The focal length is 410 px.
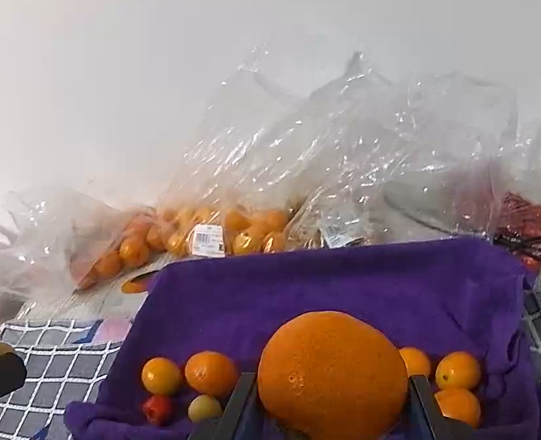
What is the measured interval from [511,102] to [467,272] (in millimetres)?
155

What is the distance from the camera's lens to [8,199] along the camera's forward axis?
41.3cm

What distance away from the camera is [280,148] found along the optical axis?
455 millimetres

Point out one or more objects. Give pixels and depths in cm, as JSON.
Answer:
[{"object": "plastic bags", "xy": [392, 151], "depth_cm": 36.4}, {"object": "small yellow-green fruit", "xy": [203, 407], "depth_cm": 27.5}, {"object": "small red fruit", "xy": [157, 408], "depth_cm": 28.3}]

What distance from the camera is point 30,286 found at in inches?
16.03

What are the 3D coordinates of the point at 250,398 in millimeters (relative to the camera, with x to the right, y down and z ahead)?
(-6, 46, 99)

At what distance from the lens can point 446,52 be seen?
42.0 cm

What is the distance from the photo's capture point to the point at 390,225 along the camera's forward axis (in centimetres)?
39.6

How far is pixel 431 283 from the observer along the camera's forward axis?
34.8 cm

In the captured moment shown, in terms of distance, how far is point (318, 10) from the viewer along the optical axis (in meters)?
0.43

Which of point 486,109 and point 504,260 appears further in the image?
point 504,260

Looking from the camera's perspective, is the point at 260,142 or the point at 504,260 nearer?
the point at 504,260

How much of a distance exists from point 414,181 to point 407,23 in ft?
0.68

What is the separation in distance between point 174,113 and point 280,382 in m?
0.48

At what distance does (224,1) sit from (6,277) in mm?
402

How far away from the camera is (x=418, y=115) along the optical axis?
274 mm

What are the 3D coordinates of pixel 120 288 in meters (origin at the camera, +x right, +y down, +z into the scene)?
(-0.190, 0.079, 0.480)
